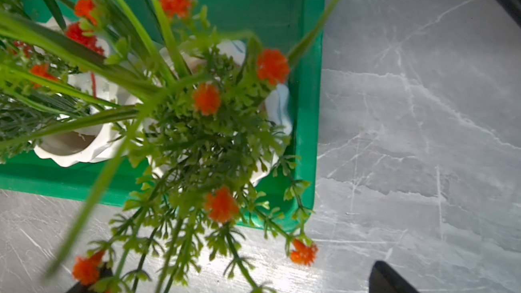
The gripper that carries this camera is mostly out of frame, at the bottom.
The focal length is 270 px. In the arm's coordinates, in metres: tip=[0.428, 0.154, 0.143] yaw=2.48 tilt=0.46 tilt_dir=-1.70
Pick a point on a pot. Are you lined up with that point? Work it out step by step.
Pot: at (280, 101)
Going straight down, the gripper lands at: (280, 178)
Gap right in the image ≈ 0.007 m
Gap up in the image ≈ 0.058 m
Image right, in the arm's axes = (cos(yaw), sin(yaw)) = (cos(2.48), sin(2.48)) = (-0.789, 0.614)
Image up, in the arm's axes = (-sin(yaw), cos(yaw)) = (-0.614, -0.789)
Move = gap right × image right + gap up × image up = 0.007 × (-0.789, 0.614) + 0.058 × (-0.614, -0.789) = (-0.041, -0.041) m
New position = tip + move = (0.428, 0.154) + (-0.041, -0.041) = (0.387, 0.113) m
Length of the move = √((-0.041)² + (-0.041)²) = 0.058 m
Lined up (within 0.02 m)? 0.058 ≥ 0.02, so no
